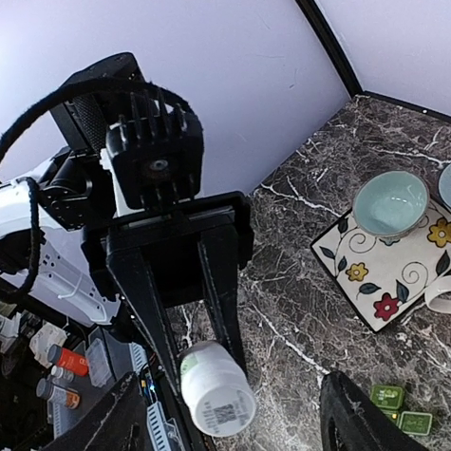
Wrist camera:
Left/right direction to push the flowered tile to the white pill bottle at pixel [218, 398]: left.
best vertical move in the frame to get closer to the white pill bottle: down
